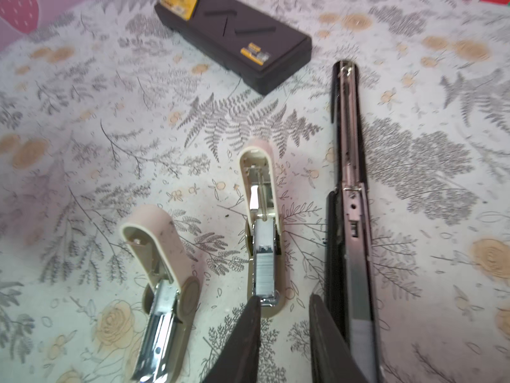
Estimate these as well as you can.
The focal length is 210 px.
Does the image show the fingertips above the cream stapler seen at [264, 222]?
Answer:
No
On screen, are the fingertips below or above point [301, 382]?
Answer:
Above
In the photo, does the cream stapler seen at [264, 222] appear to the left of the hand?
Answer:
Yes
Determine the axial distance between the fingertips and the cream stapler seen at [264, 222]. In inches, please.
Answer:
2.7
